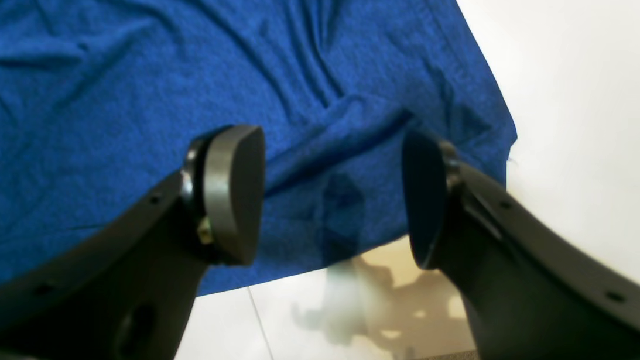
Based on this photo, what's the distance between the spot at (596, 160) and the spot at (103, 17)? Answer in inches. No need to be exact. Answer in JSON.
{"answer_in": 13}
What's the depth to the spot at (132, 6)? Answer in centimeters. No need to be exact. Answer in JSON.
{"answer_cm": 23}
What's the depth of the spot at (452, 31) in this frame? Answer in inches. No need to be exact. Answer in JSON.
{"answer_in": 7}
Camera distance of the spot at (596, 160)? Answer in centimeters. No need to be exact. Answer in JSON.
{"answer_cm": 17}
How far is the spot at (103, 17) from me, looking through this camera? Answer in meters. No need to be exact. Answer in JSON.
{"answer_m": 0.23}
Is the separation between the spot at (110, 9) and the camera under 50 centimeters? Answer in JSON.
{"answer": true}
